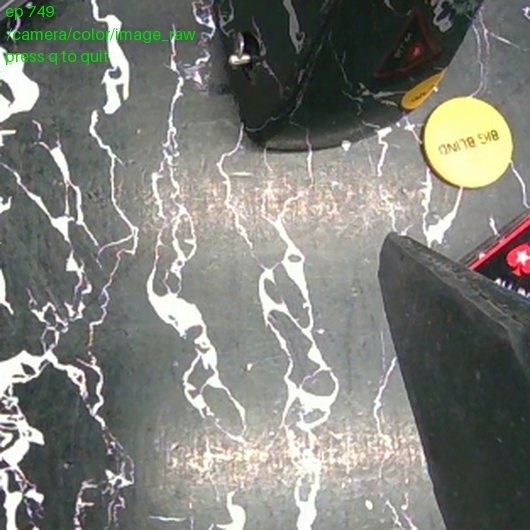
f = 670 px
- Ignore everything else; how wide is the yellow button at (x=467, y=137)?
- 49 millimeters
